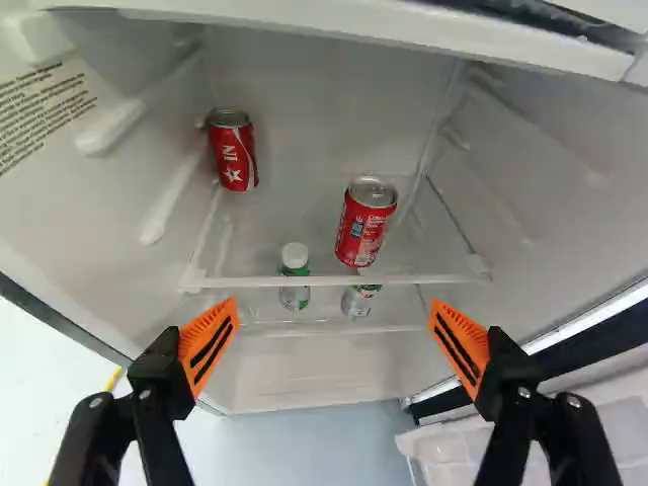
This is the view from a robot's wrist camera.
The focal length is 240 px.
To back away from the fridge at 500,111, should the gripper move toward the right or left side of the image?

left

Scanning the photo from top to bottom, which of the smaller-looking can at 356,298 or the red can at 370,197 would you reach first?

the red can

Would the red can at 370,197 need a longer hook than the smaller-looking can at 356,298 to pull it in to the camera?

no

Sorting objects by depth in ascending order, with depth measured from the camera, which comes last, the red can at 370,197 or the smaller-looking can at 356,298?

the smaller-looking can

